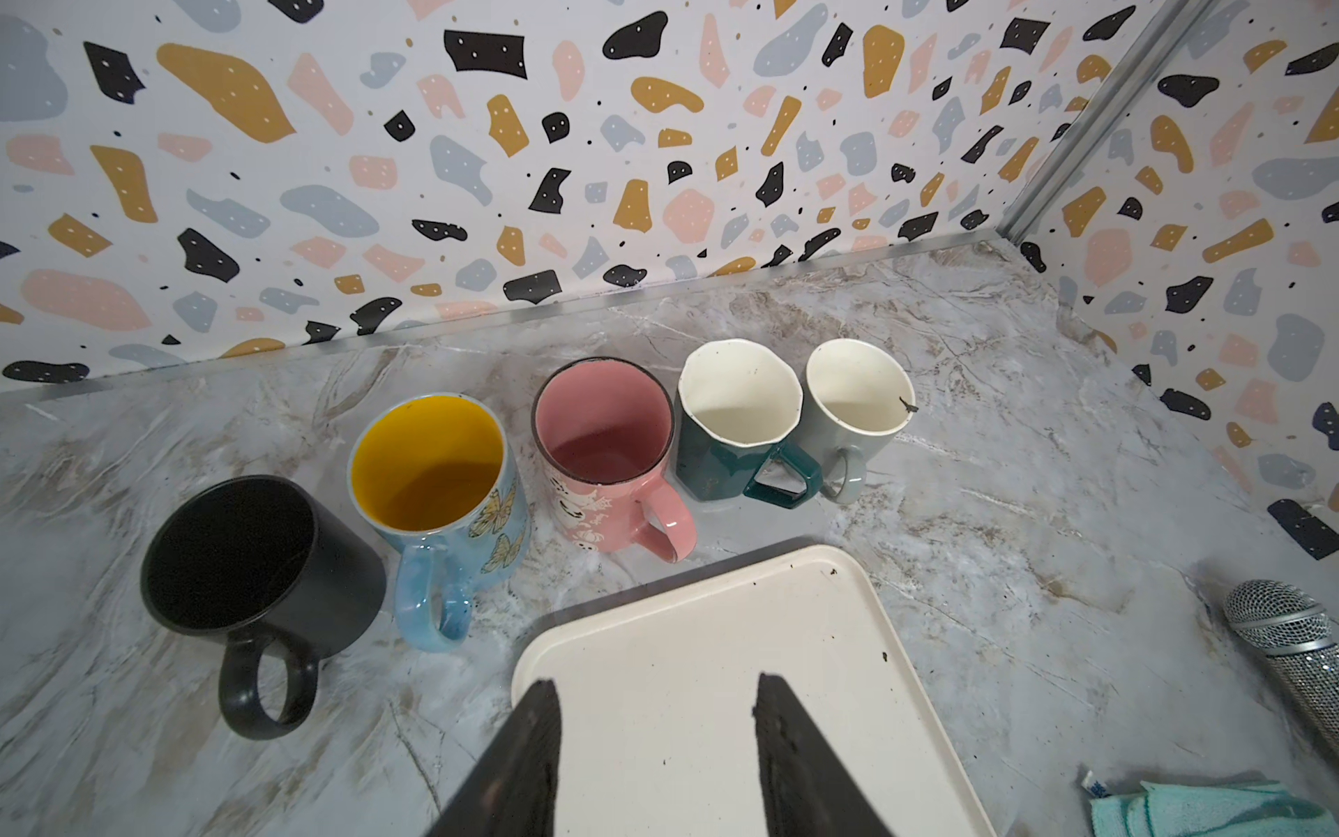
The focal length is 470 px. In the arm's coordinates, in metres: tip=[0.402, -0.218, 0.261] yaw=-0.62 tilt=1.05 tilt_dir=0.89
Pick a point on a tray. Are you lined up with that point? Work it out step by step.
Tray: at (653, 667)
Going straight down, the gripper lands at: (615, 752)
Offset right in the picture ≈ 0.024 m
Offset up in the picture ≈ 0.048 m
Picture right, in the arm's axes = (cos(yaw), sin(yaw)) = (cos(-0.62), sin(-0.62)) = (0.814, -0.581)
Picture up, in the arm's axes = (-sin(yaw), cos(yaw)) = (0.581, 0.814)
Move = offset right × picture right + offset up × picture up = 0.024 × (0.814, -0.581) + 0.048 × (0.581, 0.814) = (0.047, 0.025) m
New position = tip + move = (0.402, -0.218) + (0.047, 0.025) = (0.449, -0.193) m
Length of the move = √(0.047² + 0.025²) = 0.053 m
Lined up (within 0.02 m)? 0.053 ≥ 0.02, so no
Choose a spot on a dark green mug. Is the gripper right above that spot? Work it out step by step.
Dark green mug: at (741, 396)
Going straight down, the gripper lands at: (615, 752)
Offset right in the picture ≈ 0.083 m
Offset up in the picture ≈ 0.211 m
Picture right, in the arm's axes = (cos(yaw), sin(yaw)) = (cos(-0.62), sin(-0.62)) = (0.814, -0.581)
Picture up, in the arm's axes = (-sin(yaw), cos(yaw)) = (0.581, 0.814)
Move = offset right × picture right + offset up × picture up = 0.083 × (0.814, -0.581) + 0.211 × (0.581, 0.814) = (0.190, 0.124) m
New position = tip + move = (0.402, -0.218) + (0.190, 0.124) = (0.592, -0.094) m
Length of the move = √(0.190² + 0.124²) = 0.227 m
Lined up (within 0.02 m)? 0.227 ≥ 0.02, so no
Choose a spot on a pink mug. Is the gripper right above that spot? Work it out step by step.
Pink mug: at (602, 420)
Going straight down, the gripper lands at: (615, 752)
Offset right in the picture ≈ -0.020 m
Offset up in the picture ≈ 0.192 m
Picture right, in the arm's axes = (cos(yaw), sin(yaw)) = (cos(-0.62), sin(-0.62)) = (0.814, -0.581)
Picture up, in the arm's axes = (-sin(yaw), cos(yaw)) = (0.581, 0.814)
Move = offset right × picture right + offset up × picture up = -0.020 × (0.814, -0.581) + 0.192 × (0.581, 0.814) = (0.095, 0.168) m
New position = tip + move = (0.402, -0.218) + (0.095, 0.168) = (0.497, -0.050) m
Length of the move = √(0.095² + 0.168²) = 0.193 m
Lined up (within 0.02 m)? 0.193 ≥ 0.02, so no
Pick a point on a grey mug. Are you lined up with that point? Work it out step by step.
Grey mug: at (858, 385)
Going straight down, the gripper lands at: (615, 752)
Offset right in the picture ≈ 0.181 m
Offset up in the picture ≈ 0.230 m
Picture right, in the arm's axes = (cos(yaw), sin(yaw)) = (cos(-0.62), sin(-0.62)) = (0.814, -0.581)
Picture up, in the arm's axes = (-sin(yaw), cos(yaw)) = (0.581, 0.814)
Move = offset right × picture right + offset up × picture up = 0.181 × (0.814, -0.581) + 0.230 × (0.581, 0.814) = (0.281, 0.082) m
New position = tip + move = (0.402, -0.218) + (0.281, 0.082) = (0.683, -0.136) m
Length of the move = √(0.281² + 0.082²) = 0.293 m
Lined up (within 0.02 m)? 0.293 ≥ 0.02, so no
